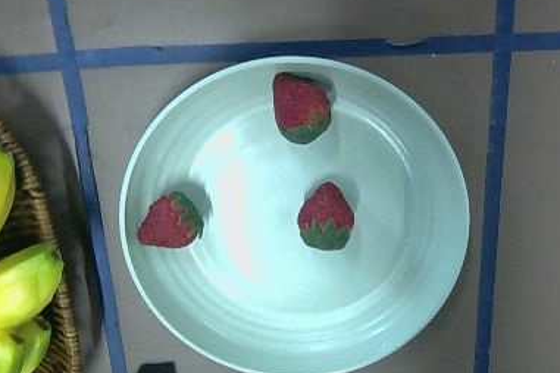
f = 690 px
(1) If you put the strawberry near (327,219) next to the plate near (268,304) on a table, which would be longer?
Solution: The plate
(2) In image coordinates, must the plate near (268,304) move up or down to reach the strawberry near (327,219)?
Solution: Up
